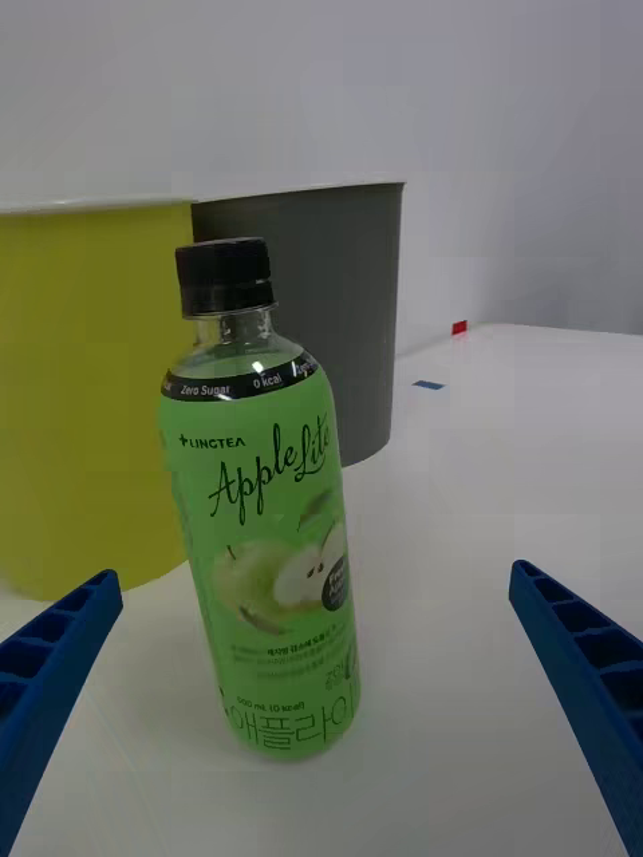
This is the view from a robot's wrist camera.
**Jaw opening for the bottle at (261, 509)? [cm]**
The bottle at (261, 509): about 5.9 cm.

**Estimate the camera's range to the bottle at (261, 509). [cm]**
It's 17.3 cm away.

